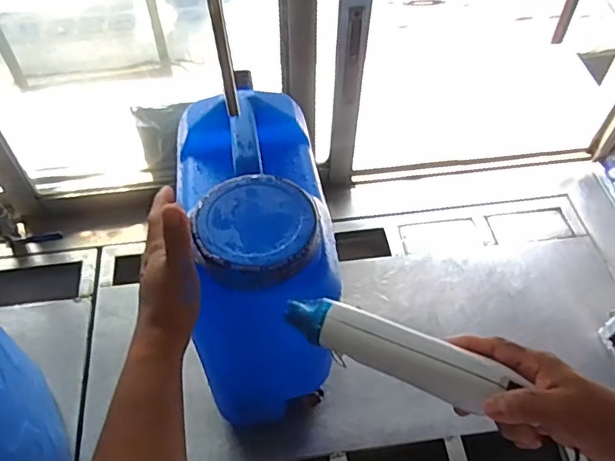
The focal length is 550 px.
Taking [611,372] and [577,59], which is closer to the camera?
[611,372]

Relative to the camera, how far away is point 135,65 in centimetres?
182.0

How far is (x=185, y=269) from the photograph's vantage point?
1.463 ft

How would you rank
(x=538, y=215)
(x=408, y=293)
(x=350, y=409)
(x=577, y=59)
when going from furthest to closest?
(x=577, y=59)
(x=538, y=215)
(x=408, y=293)
(x=350, y=409)

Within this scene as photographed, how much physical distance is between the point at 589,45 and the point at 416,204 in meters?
0.621

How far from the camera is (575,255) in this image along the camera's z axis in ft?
3.234

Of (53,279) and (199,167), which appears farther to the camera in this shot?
(53,279)

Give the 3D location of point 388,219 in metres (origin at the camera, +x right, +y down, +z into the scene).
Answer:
(0.153, -0.021, 1.044)

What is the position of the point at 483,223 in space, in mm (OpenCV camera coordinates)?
(330, -14, 1038)

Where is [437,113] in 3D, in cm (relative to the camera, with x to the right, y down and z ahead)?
(34.8, -31.3, 147.3)

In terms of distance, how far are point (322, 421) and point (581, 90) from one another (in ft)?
3.158

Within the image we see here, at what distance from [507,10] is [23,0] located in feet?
5.577

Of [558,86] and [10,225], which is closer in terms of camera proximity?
[10,225]

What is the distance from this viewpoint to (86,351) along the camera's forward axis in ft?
2.898

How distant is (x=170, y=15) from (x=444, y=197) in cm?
135.5

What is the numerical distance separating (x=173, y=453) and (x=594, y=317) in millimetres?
776

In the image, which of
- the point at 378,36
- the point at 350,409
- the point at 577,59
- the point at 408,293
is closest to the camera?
the point at 350,409

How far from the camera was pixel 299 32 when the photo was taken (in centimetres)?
84.3

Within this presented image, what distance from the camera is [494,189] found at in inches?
43.04

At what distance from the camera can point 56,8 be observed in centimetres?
190.5

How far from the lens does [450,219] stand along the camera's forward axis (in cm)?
104.7

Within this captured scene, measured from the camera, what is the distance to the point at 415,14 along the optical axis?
2052 millimetres

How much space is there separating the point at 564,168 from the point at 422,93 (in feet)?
1.685
